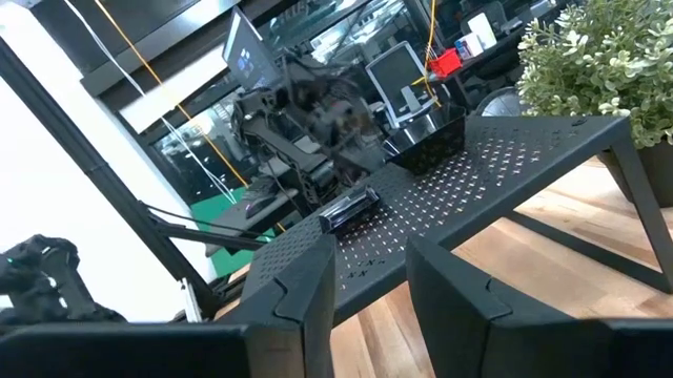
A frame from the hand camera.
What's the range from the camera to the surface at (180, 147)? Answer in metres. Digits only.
3.506
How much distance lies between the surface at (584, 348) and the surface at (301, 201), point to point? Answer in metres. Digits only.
1.112
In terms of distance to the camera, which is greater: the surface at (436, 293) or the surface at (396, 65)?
surface at (396, 65)
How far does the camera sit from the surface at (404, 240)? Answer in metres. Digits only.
0.243
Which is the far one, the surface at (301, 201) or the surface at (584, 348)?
surface at (301, 201)
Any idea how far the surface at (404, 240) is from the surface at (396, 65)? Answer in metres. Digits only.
3.389
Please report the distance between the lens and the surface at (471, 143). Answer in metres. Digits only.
0.332
